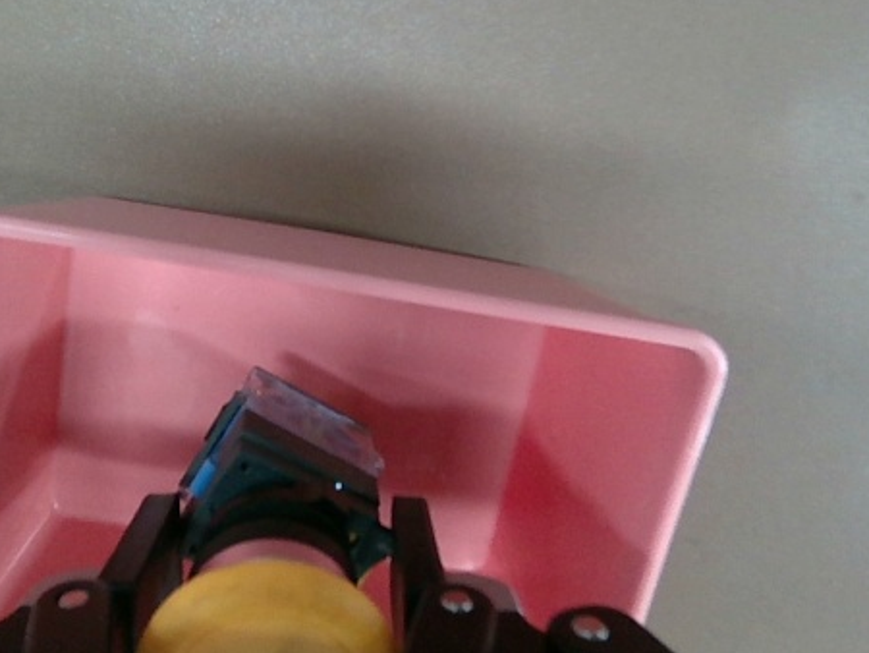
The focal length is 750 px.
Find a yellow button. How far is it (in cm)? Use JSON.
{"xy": [271, 644], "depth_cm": 10.4}
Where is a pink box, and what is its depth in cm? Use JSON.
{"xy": [74, 339], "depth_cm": 20.1}
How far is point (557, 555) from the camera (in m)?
0.180
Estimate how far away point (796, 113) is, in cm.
19.4
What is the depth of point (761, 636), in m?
0.234
